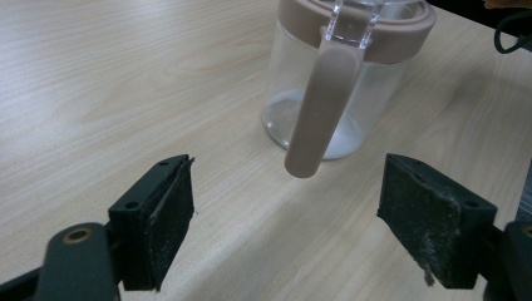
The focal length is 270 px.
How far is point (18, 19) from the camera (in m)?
0.248
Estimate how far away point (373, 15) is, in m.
0.102
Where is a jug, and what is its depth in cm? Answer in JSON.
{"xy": [346, 42], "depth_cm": 10.6}
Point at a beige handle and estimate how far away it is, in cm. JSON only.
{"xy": [339, 60], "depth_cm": 10.5}
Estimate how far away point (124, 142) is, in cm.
17.3
